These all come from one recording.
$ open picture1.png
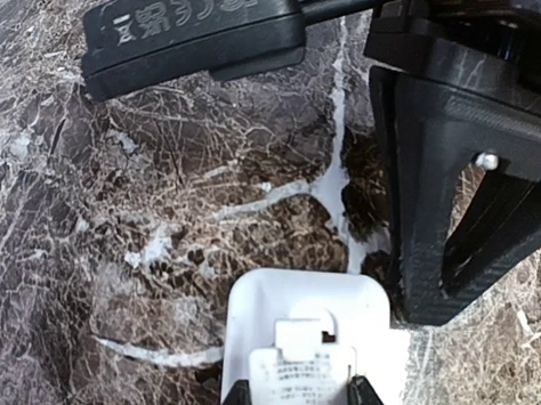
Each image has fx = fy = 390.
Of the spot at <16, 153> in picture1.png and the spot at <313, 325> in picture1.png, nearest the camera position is the spot at <313, 325> in picture1.png.
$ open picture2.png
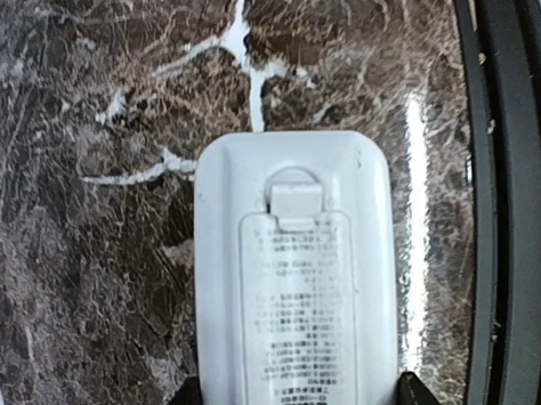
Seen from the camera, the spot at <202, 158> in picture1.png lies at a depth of 148 mm.
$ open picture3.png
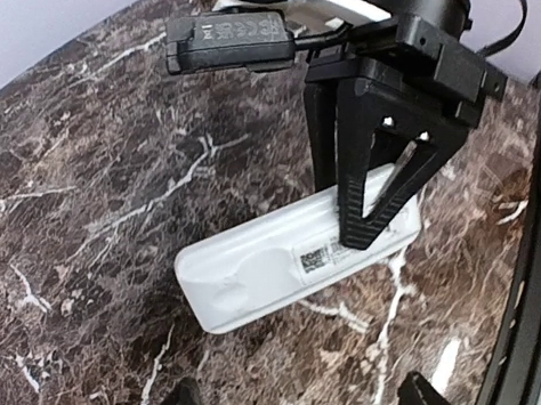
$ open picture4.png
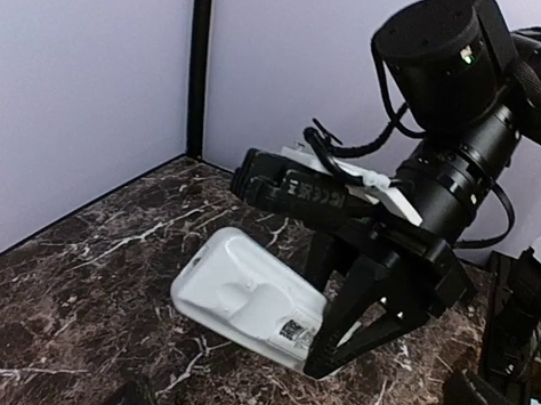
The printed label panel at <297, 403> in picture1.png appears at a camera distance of 88 mm.
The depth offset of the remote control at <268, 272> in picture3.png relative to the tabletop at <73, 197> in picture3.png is -191 mm.
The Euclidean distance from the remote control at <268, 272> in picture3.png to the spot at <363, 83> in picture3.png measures 93 mm.
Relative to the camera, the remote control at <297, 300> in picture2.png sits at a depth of 81 mm.
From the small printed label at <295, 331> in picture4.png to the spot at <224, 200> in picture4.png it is 575 mm.
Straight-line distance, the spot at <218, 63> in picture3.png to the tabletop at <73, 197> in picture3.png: 292 mm.
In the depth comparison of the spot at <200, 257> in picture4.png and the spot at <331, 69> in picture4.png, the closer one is the spot at <200, 257> in picture4.png.
